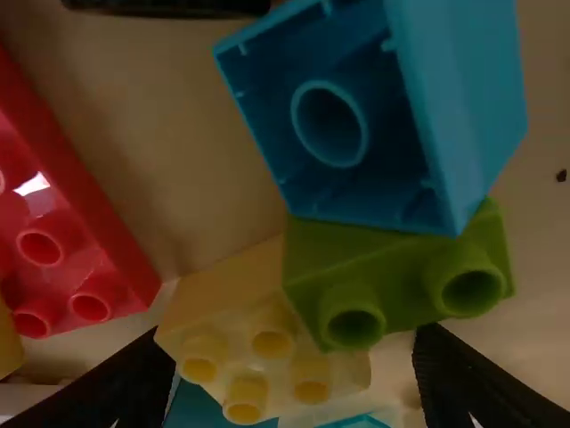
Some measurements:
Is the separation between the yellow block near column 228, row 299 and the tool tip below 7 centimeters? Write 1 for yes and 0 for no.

1

